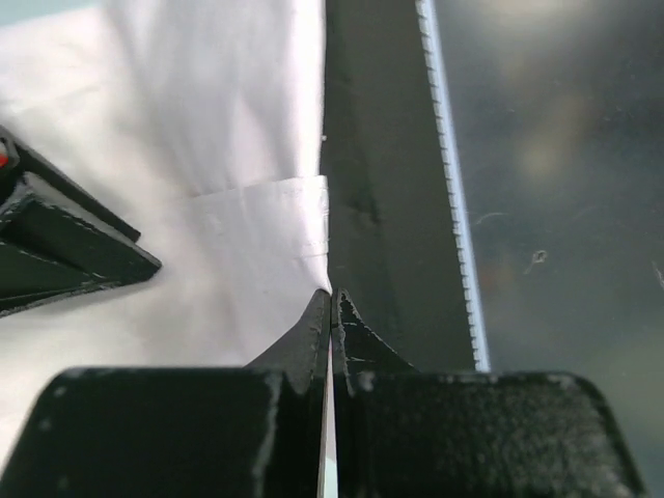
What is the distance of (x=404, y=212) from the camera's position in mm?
300

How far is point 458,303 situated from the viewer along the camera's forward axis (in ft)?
1.067

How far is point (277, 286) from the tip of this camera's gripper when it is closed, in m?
0.094

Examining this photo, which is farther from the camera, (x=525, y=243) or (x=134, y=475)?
(x=525, y=243)

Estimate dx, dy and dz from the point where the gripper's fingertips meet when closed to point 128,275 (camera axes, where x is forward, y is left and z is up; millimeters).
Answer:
(76, 114, 5)

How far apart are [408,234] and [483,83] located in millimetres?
124

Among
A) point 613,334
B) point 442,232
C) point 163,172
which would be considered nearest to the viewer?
point 163,172

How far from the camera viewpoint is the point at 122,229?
243 millimetres

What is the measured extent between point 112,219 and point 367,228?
6.53 inches

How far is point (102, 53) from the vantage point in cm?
23.6

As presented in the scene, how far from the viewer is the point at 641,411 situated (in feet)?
1.300

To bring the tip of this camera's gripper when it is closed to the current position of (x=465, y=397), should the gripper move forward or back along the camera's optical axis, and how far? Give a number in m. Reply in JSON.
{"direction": "back", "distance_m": 0.116}

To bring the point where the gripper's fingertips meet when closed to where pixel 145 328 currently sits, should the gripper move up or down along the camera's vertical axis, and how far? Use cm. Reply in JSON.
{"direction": "down", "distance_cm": 3.2}

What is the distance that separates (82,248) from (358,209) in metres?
0.172

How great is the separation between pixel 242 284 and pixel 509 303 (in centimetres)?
22.1

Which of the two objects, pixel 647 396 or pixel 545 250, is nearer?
pixel 545 250

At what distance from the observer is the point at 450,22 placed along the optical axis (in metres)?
0.282

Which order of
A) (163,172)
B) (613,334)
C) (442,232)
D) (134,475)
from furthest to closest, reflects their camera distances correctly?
(613,334)
(442,232)
(163,172)
(134,475)

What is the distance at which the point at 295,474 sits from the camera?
0.055m

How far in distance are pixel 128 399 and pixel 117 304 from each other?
258 millimetres

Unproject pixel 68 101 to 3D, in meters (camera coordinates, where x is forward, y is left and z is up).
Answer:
(0.233, 0.155, 0.088)

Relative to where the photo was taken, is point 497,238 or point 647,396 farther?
point 647,396

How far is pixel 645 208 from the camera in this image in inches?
13.84

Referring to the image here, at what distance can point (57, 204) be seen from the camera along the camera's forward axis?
0.177m

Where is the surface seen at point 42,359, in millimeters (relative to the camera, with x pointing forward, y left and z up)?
(259, 190, -69)

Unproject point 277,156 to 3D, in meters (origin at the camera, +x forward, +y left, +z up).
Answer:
(0.257, 0.037, 0.061)

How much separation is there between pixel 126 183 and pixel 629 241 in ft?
1.326
